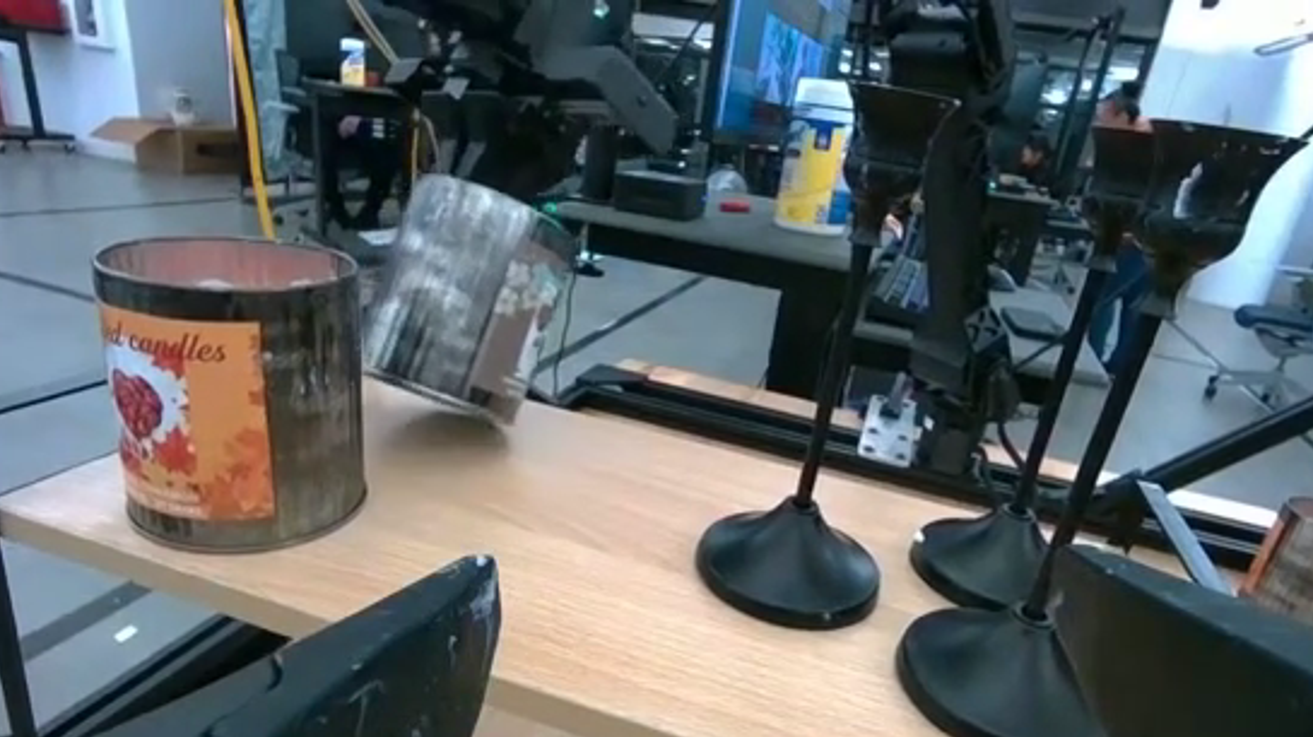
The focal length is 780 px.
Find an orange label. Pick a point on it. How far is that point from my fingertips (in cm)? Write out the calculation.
Where the fingertips would meet: pixel (770, 578), depth ≈ 11.0 cm
Orange label: pixel (186, 369), depth ≈ 22.5 cm
Ahead = object depth - fingertip depth = 22.5 - 11.0 = 11.5 cm
Right of the fingertips ≈ -15.8 cm
Down from the fingertips ≈ -4.0 cm
Straight-line distance = sqrt(ahead^2 + right^2 + down^2) = sqrt(11.5^2 + (-15.8)^2 + (-4.0)^2) = 19.9 cm
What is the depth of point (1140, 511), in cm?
69.6
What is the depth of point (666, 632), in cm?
24.7
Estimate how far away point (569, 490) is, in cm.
32.5
